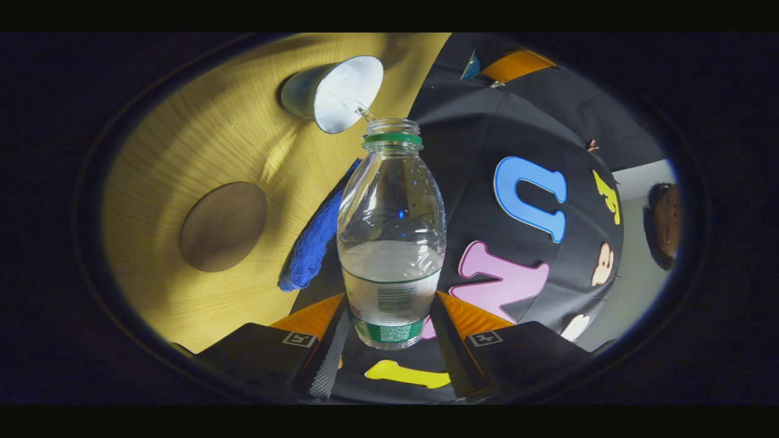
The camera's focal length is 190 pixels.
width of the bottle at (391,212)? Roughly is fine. approx. 0.06 meters
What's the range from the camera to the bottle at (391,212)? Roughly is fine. approx. 0.09 meters
